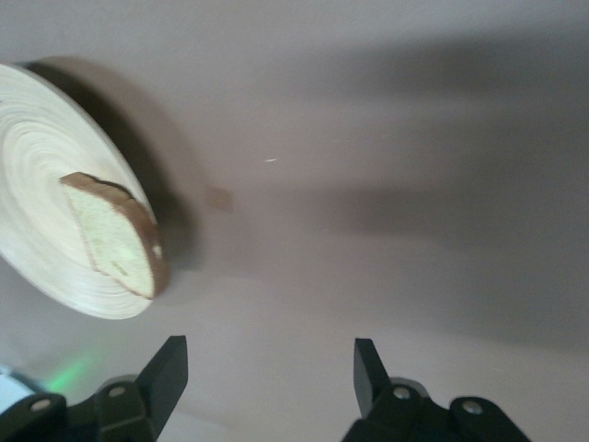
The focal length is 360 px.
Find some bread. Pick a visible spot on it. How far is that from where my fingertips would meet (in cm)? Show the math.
Where the fingertips would meet: pixel (273, 352), depth ≈ 16.4 cm
Bread: pixel (120, 230), depth ≈ 32.7 cm
Ahead = object depth − fingertip depth = 32.7 − 16.4 = 16.3 cm
Right of the fingertips ≈ -15.2 cm
Down from the fingertips ≈ -5.2 cm
Straight-line distance = √(ahead² + right² + down²) = √(16.3² + (-15.2)² + (-5.2)²) = 22.9 cm
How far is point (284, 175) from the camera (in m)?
0.301
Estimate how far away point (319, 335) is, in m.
0.378
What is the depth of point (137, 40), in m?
0.289
